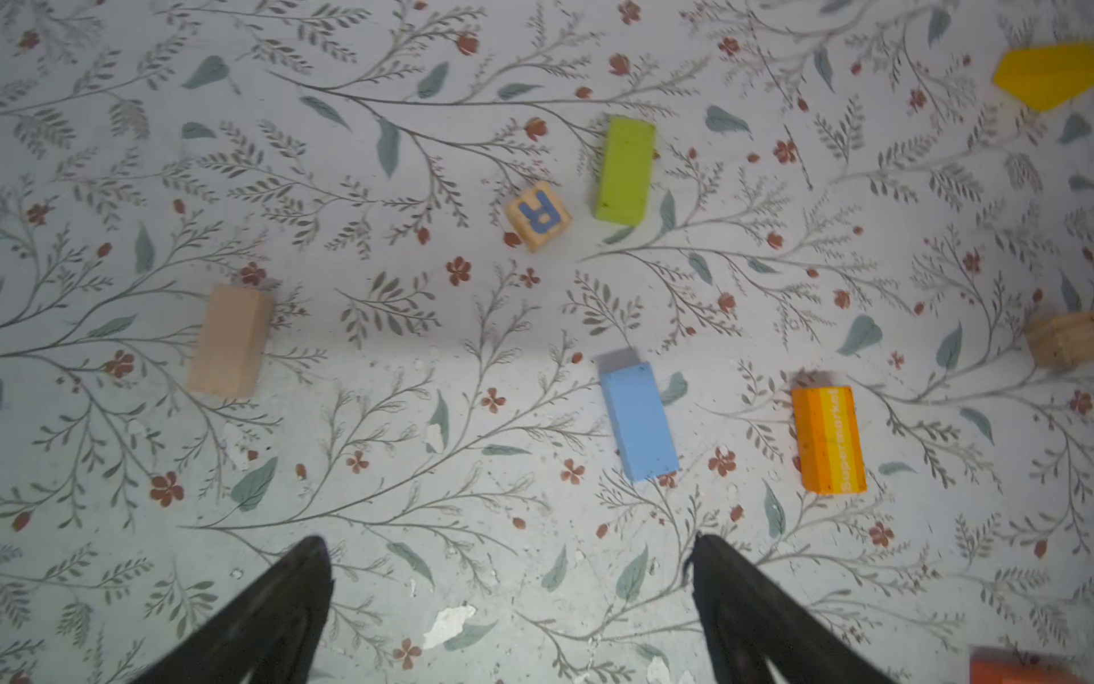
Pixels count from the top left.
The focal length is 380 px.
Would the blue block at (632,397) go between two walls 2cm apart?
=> No
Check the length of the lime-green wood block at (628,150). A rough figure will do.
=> 6cm
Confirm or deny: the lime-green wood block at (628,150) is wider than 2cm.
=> Yes
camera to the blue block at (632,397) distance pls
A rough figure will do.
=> 22cm
